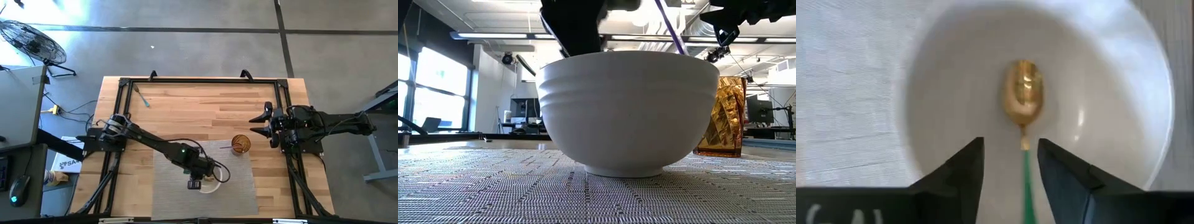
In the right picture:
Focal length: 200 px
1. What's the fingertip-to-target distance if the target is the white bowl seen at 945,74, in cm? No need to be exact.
Estimated at 9 centimeters.
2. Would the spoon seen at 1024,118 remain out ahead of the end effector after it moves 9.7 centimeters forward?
No
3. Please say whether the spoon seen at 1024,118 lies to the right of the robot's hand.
Yes
